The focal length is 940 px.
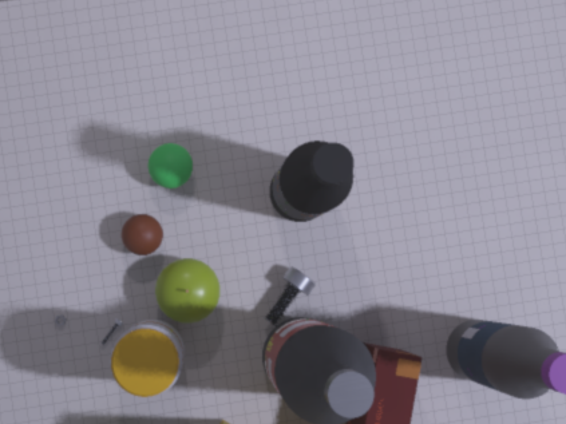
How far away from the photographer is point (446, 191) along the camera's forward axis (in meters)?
0.94

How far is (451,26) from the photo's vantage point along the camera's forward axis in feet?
3.12

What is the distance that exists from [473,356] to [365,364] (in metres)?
0.16

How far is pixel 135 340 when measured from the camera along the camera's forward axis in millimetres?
770

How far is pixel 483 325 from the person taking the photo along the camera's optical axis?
0.86m

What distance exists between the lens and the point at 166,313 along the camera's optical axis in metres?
0.87

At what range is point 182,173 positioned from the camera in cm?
87.9

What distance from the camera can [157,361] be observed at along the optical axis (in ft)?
2.53

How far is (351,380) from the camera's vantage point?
615 millimetres

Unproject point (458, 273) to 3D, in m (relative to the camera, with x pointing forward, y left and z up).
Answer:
(0.933, -0.171, -0.061)

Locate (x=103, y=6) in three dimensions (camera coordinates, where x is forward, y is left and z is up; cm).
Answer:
(92.0, 17.6, 20.2)

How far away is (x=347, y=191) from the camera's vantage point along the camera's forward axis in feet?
2.56

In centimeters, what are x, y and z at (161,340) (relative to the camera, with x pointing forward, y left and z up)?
(77.1, 10.1, -10.6)
